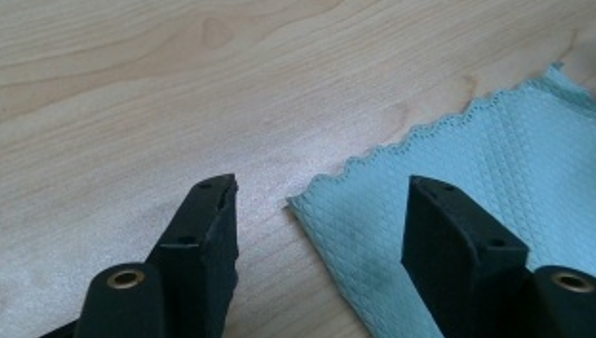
Please tell me the depth of pixel x=407, y=12 as seen from the camera. Round it. Tell me briefly.

The camera is separated from pixel x=407, y=12 by 18 cm.

Pixel x=46, y=298 closer than pixel x=260, y=83?

Yes.

Tell me by how much pixel x=33, y=67 is farther from the camera than pixel x=127, y=277. Round it. Use a full sentence.

Pixel x=33, y=67 is more remote from the camera than pixel x=127, y=277 by 7 cm.

Pixel x=127, y=277 is how far from pixel x=283, y=308? Round it. Use a full sentence.

Pixel x=127, y=277 lies at a distance from pixel x=283, y=308 of about 6 cm.

How far into the scene is pixel x=283, y=308, counting from the camera? Round it. Tell me briefly.

The picture puts pixel x=283, y=308 at a depth of 11 cm.

